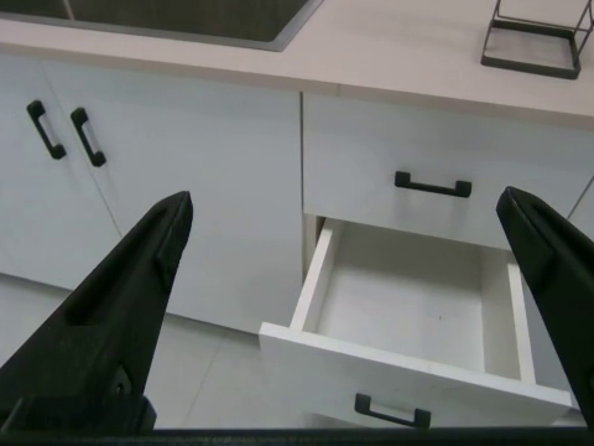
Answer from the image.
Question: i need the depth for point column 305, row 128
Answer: I'd estimate 54.6 centimetres.

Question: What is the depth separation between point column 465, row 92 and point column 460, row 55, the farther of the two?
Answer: 7.8 centimetres farther.

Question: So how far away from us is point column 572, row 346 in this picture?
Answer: It's roughly 9.0 centimetres from the lens.

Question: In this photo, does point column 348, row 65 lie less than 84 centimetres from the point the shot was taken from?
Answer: Yes.

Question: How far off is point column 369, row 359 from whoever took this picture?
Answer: That's 47.9 centimetres.

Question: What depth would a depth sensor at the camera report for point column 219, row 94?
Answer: About 54.7 centimetres from the camera.

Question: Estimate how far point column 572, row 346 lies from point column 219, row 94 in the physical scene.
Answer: I'd say 52.6 centimetres.

